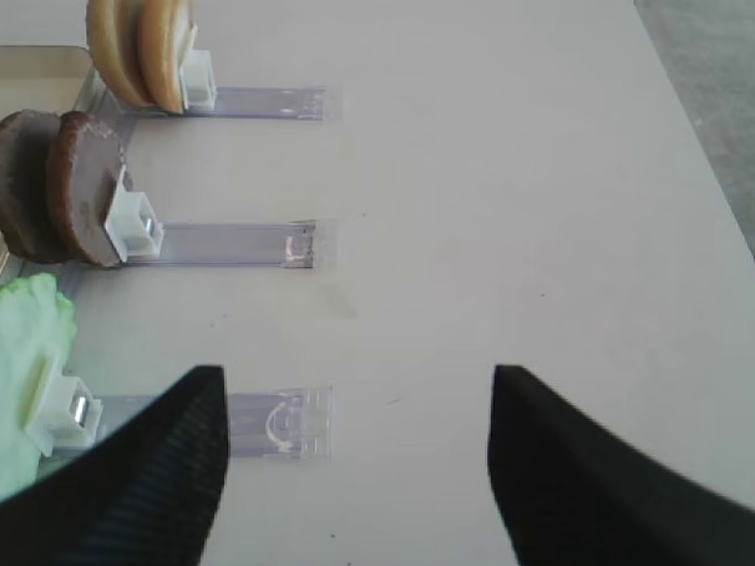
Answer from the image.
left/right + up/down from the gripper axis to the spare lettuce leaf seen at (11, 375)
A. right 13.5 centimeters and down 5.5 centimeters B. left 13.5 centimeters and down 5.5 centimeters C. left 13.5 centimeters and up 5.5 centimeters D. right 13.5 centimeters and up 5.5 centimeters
B
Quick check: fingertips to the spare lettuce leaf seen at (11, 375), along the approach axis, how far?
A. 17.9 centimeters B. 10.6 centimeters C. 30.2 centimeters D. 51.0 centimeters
B
